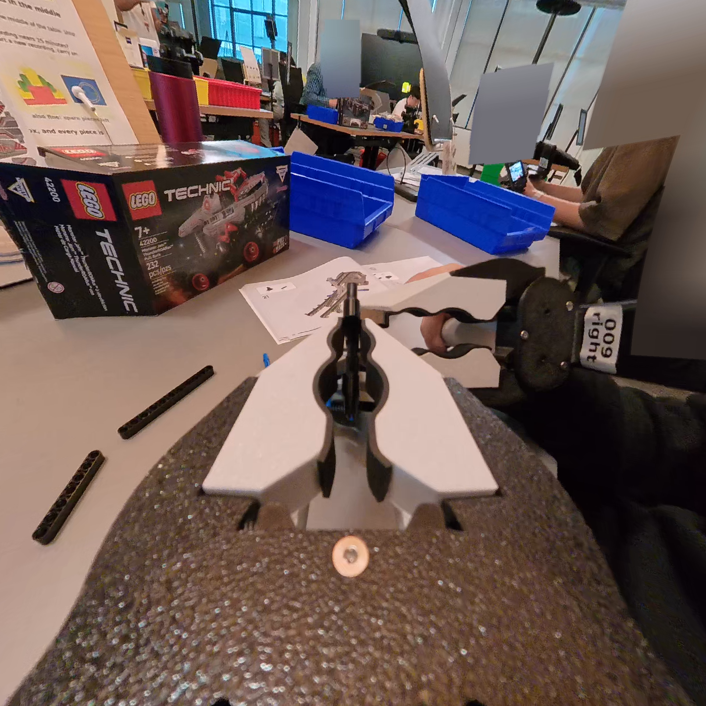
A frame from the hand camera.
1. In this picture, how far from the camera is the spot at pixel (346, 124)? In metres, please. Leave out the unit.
2.933
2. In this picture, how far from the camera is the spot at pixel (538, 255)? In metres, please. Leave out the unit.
0.756
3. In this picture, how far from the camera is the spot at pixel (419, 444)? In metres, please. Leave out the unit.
0.074
